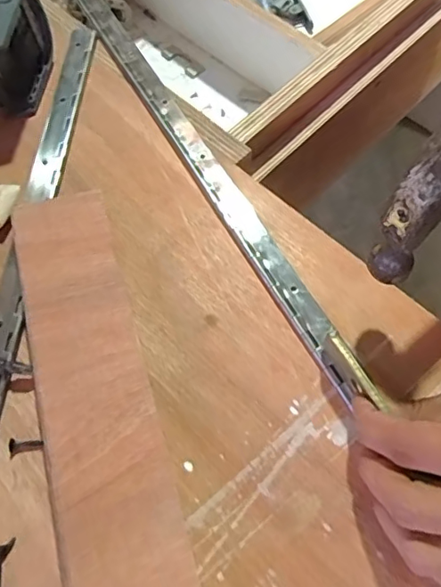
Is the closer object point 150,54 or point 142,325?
point 142,325

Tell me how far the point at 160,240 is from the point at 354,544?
22.2 cm

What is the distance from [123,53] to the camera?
450mm

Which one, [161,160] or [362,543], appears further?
[161,160]

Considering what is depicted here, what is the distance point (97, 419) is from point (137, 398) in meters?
0.024

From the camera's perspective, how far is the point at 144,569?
27.9 cm

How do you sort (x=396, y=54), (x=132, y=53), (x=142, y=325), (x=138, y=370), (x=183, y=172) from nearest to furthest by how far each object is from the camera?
(x=138, y=370) < (x=142, y=325) < (x=183, y=172) < (x=132, y=53) < (x=396, y=54)

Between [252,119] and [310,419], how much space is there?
254mm

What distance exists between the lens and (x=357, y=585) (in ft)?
0.954

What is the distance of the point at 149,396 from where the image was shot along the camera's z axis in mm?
315

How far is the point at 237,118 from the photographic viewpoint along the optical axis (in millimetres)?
646

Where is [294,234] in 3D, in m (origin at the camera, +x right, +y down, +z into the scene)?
(0.053, -0.042, 0.374)

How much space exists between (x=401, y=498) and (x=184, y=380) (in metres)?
0.139

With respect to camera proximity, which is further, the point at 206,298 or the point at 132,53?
the point at 132,53

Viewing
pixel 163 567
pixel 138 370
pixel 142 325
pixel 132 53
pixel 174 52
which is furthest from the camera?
pixel 174 52

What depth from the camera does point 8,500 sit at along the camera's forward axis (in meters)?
0.315

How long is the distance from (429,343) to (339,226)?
986 millimetres

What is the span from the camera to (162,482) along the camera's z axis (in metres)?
0.297

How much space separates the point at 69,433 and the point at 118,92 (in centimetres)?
27.4

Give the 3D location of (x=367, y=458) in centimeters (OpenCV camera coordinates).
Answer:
(7.8, 8.6, 28.7)

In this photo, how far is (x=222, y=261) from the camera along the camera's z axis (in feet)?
1.217

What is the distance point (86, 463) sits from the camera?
29.8cm

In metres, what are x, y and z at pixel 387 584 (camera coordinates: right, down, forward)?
(0.088, 0.150, 0.289)
